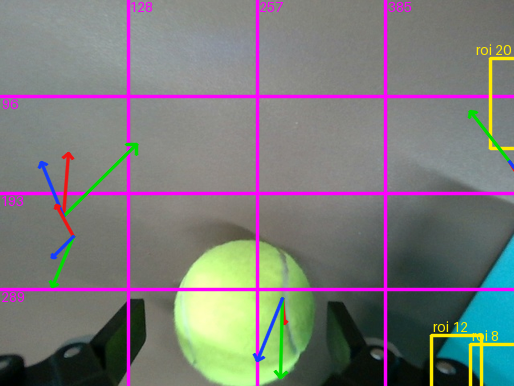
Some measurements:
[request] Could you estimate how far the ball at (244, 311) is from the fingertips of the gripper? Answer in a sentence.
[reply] Measured at the fingertips, my distance to the ball at (244, 311) is 4.0cm.
